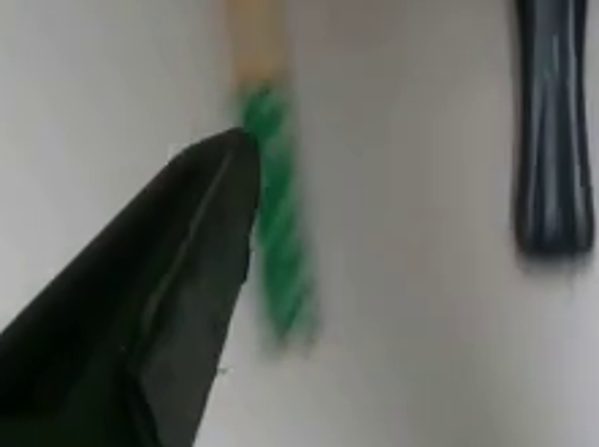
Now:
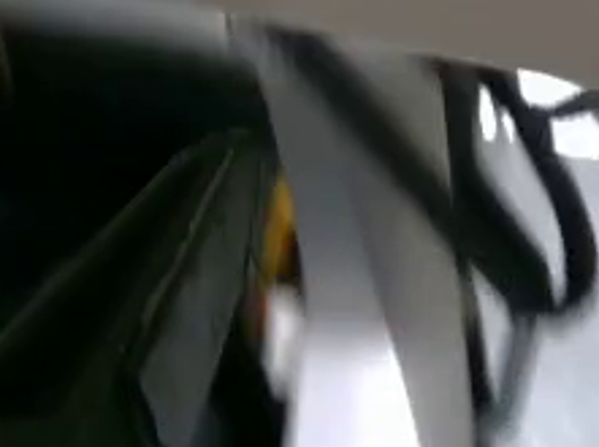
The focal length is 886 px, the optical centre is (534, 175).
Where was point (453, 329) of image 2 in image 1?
out of view
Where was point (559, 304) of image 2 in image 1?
out of view
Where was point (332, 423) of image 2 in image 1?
out of view
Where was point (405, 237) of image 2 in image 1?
out of view
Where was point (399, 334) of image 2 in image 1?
out of view
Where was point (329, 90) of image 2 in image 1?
out of view
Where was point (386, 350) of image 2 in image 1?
out of view
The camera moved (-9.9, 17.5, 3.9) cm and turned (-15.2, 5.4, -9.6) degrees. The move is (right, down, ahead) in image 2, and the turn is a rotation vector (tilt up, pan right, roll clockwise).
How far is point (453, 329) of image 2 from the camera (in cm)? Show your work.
In image 1: out of view, so can't triangulate
Depth ≈ 51.2 cm
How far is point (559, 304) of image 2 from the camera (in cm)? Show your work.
In image 1: out of view, so can't triangulate
Depth ≈ 51.5 cm
